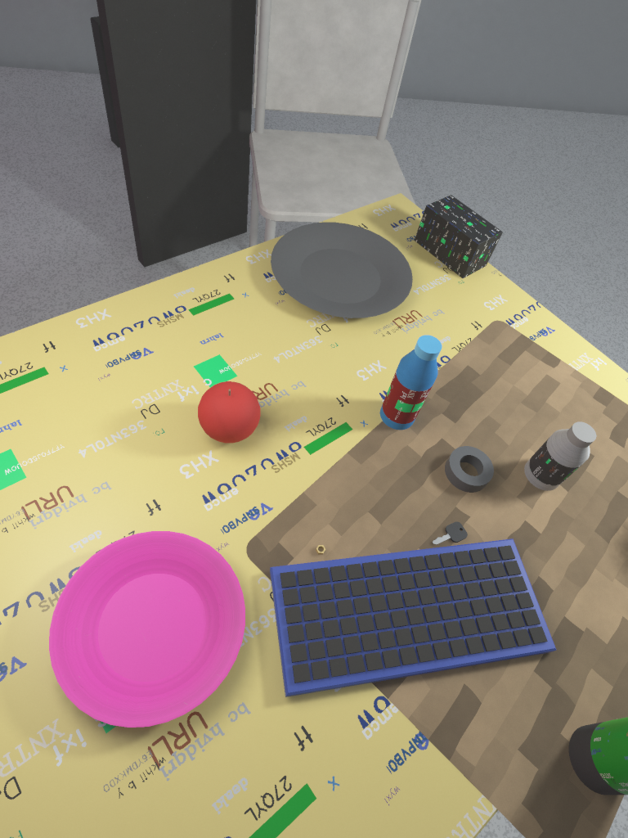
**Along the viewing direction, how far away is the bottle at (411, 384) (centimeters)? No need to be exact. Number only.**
67

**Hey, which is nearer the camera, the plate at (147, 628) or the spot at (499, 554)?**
plate at (147, 628)

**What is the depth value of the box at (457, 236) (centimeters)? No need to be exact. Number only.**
92

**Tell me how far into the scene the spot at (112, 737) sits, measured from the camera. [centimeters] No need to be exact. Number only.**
50

